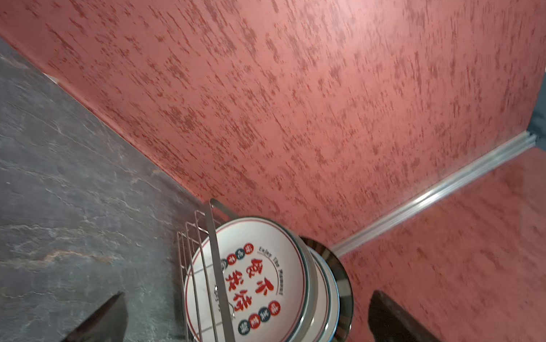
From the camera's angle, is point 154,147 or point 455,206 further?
point 455,206

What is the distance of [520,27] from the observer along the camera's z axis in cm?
62.0

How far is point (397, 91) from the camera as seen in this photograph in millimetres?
632

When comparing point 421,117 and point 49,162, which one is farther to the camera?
point 421,117

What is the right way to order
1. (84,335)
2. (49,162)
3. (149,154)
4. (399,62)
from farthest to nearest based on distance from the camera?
(399,62) > (149,154) > (49,162) > (84,335)

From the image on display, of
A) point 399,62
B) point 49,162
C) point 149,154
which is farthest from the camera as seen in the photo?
point 399,62

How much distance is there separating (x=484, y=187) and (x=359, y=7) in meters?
0.772

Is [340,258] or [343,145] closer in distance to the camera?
[343,145]

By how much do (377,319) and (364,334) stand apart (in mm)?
897

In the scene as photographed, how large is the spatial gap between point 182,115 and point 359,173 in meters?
0.545

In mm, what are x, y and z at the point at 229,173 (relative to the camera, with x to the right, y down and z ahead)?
(-119, 5, 640)

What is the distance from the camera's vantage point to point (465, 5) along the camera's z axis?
54.5cm

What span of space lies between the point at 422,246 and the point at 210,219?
809 mm

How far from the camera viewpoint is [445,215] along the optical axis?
0.917 m

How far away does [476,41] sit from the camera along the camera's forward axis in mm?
608

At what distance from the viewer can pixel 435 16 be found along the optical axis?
0.541 meters

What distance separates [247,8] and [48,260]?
0.454 meters

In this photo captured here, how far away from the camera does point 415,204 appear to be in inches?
37.81

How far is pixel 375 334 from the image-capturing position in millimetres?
97

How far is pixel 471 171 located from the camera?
932mm

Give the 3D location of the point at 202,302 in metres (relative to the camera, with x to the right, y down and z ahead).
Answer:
(-0.110, 0.190, 0.371)

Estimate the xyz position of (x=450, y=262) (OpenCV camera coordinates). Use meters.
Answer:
(0.552, 0.267, 0.839)

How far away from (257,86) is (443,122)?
22.24 inches
